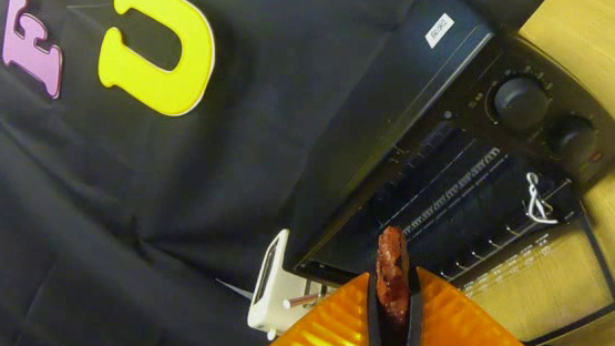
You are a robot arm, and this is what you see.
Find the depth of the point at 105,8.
640 mm.

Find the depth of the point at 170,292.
1044 mm.

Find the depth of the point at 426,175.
439 mm.

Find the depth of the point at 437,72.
224 mm.

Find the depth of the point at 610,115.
199 mm.

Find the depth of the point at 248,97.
711 mm.

